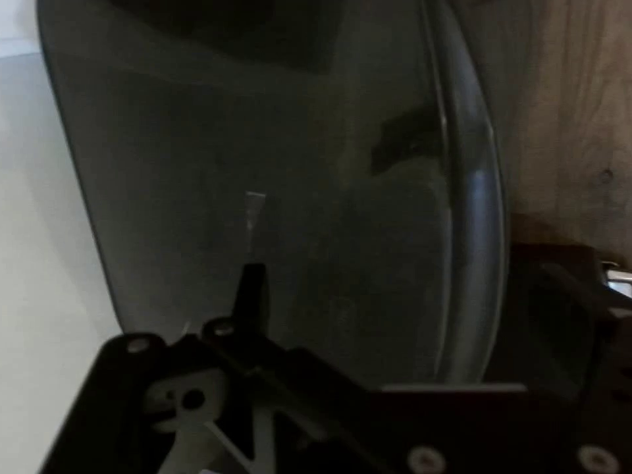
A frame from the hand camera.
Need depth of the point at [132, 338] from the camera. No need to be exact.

106 millimeters

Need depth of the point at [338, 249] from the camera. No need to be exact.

234 millimeters

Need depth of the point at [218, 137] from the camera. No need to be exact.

244 millimeters

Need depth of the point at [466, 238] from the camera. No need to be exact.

210 millimeters

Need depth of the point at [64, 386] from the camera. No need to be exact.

460 millimeters

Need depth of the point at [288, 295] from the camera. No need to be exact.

262 millimeters

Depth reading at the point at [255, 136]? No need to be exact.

231 millimeters

